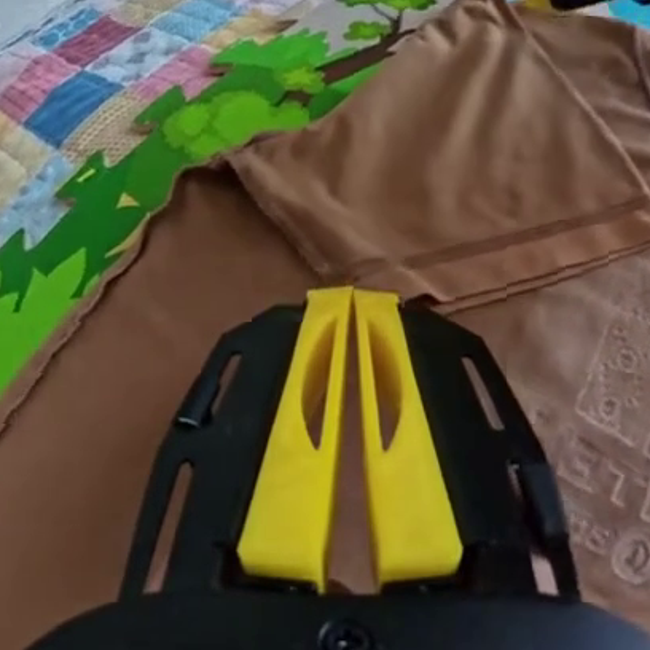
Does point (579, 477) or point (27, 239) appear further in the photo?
point (27, 239)

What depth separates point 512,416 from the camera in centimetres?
8.2

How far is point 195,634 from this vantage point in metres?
0.05

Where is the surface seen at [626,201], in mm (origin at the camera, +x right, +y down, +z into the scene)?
(182, -72, 224)

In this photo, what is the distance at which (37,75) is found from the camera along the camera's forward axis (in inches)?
13.24

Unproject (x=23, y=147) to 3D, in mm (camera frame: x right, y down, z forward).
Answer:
(-249, -138, 301)

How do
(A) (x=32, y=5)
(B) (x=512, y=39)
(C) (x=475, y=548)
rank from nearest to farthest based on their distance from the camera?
1. (C) (x=475, y=548)
2. (B) (x=512, y=39)
3. (A) (x=32, y=5)

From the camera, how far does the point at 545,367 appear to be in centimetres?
20.3

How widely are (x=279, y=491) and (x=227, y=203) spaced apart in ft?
0.66

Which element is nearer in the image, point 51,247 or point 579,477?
point 579,477

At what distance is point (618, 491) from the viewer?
180 millimetres

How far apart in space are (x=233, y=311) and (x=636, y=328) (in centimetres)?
21.5

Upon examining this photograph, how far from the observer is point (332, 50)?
297 millimetres

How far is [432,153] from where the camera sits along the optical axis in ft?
0.81

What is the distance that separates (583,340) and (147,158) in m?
0.29

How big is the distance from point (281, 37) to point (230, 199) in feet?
0.58

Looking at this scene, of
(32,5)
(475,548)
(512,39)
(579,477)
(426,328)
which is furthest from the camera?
(32,5)

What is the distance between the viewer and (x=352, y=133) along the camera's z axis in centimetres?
24.6

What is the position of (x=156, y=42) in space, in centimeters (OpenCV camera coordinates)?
(-15.8, -25.2, 34.1)

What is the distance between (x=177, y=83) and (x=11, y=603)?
356mm

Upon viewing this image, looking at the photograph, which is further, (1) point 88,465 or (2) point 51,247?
(2) point 51,247

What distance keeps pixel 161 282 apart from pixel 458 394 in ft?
0.61

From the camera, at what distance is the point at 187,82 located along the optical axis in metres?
0.30
